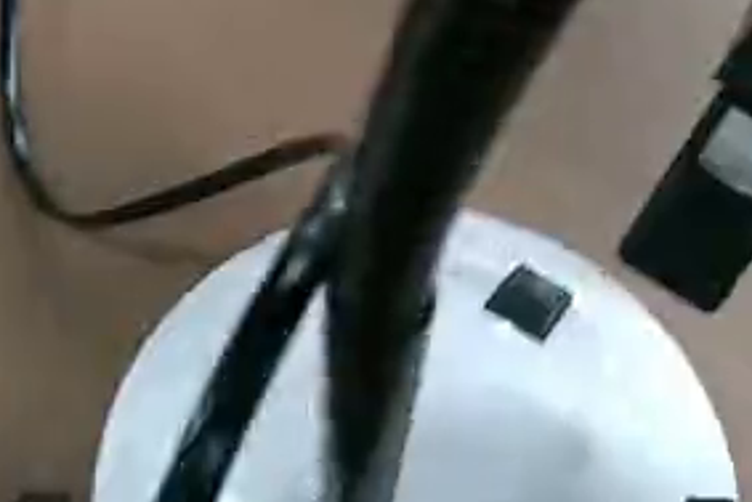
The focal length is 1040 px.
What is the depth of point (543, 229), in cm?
28.0
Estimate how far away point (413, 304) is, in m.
0.102
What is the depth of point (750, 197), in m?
0.151
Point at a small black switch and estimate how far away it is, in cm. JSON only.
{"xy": [527, 298], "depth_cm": 25.4}
